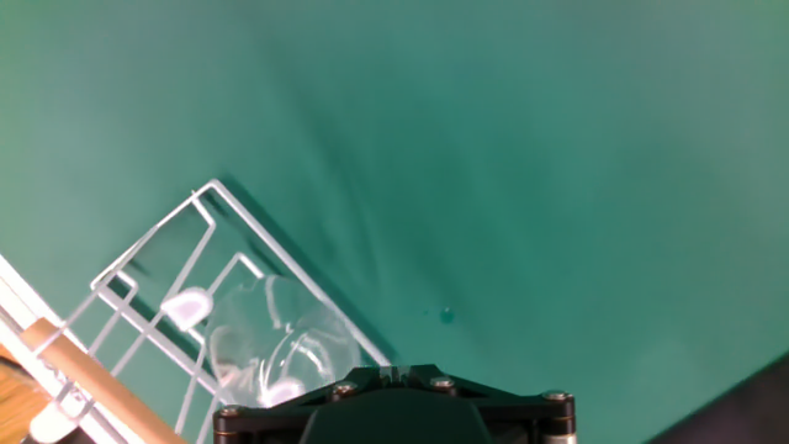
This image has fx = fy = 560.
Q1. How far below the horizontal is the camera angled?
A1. approx. 71°

